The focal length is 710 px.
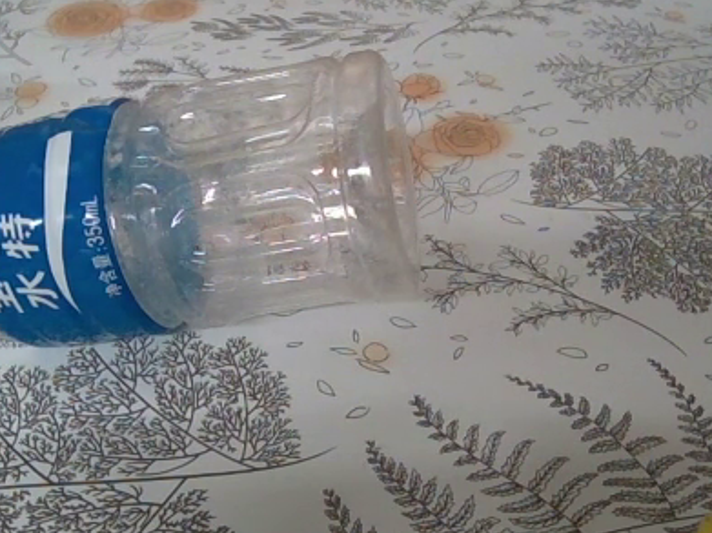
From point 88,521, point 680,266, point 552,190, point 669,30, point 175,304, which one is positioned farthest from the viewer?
point 669,30

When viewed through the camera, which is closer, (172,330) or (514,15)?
(172,330)

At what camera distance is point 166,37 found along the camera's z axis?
13.51 inches

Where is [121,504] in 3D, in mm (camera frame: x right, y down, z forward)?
(-60, 61, 178)

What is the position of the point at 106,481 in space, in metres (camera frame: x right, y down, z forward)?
(-0.065, 0.056, 0.182)

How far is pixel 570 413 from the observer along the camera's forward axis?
20.0 centimetres

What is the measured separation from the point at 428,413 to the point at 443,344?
0.083ft

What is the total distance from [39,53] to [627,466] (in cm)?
30.5

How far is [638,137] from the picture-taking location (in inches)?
11.47

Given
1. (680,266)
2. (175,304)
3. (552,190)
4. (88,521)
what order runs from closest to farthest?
(88,521), (175,304), (680,266), (552,190)

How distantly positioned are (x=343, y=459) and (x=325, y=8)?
0.254 m

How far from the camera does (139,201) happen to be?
7.13 inches

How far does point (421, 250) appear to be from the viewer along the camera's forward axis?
244 millimetres

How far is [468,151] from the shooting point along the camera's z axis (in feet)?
0.926

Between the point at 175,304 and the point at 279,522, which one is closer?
the point at 279,522

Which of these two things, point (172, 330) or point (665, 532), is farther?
point (172, 330)

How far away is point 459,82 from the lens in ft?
1.041

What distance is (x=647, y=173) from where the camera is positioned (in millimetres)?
275

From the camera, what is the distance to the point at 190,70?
12.69 inches

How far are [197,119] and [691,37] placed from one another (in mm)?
268

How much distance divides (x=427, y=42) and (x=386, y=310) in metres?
0.169

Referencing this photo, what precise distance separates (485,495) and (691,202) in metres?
0.146

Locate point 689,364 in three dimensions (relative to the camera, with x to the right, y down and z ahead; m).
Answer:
(0.099, 0.029, 0.212)
